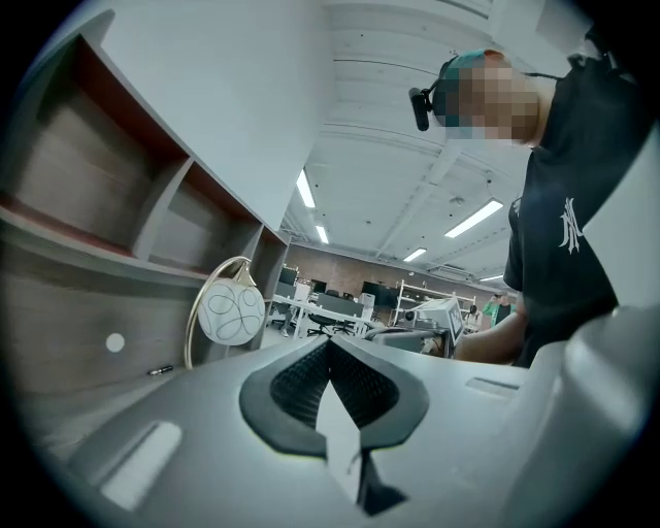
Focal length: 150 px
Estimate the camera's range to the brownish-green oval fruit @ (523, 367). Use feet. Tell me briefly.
I don't see a brownish-green oval fruit.
